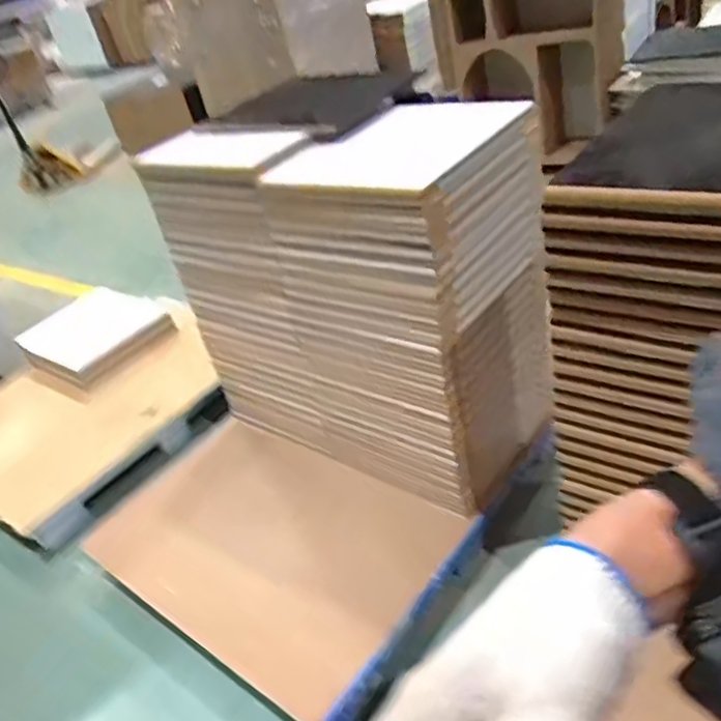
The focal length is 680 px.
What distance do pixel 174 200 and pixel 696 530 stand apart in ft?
5.630

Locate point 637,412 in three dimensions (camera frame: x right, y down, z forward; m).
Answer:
(0.497, 0.094, 1.213)

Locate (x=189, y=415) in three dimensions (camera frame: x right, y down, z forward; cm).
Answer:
(-65.3, 21.1, 257.9)

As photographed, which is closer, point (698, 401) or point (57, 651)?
point (698, 401)

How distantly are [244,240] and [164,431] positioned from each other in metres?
1.044

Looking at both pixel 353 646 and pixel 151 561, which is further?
pixel 151 561

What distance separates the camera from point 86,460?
8.539 ft

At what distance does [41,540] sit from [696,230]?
7.148 ft

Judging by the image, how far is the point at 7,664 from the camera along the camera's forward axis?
200.9 centimetres

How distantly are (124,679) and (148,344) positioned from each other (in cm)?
136.5

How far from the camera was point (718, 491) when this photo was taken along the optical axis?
1.041 ft

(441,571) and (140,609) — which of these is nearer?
(441,571)

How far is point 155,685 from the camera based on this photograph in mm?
1783

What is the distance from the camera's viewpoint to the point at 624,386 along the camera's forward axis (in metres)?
1.199

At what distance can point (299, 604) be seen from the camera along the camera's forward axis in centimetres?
172.4

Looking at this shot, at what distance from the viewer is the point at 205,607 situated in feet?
5.608

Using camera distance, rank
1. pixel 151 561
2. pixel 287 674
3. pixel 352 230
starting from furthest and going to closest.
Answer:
pixel 151 561 → pixel 287 674 → pixel 352 230

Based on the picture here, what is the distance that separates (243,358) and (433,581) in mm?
886

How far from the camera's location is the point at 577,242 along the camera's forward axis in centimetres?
108.1

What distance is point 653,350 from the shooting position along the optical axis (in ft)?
3.696

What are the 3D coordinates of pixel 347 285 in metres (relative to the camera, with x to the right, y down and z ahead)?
(-0.030, -0.176, 1.587)

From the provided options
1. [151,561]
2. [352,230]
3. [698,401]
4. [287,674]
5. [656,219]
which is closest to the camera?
[656,219]
